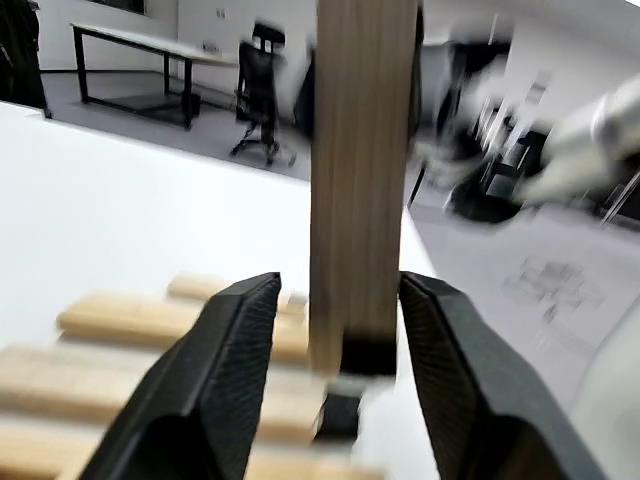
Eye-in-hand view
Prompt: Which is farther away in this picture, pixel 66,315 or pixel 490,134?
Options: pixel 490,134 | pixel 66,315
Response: pixel 490,134

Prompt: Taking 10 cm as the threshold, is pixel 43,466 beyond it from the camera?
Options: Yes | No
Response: Yes

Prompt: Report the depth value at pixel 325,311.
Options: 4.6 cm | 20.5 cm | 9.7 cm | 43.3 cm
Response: 9.7 cm

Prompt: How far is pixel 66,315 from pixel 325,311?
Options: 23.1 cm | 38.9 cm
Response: 23.1 cm

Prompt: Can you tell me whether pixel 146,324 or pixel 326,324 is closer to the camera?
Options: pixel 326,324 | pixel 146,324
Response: pixel 326,324

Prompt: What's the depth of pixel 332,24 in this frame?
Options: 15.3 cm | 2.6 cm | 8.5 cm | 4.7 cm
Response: 8.5 cm

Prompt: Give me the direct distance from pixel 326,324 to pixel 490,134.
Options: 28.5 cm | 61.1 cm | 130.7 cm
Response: 28.5 cm

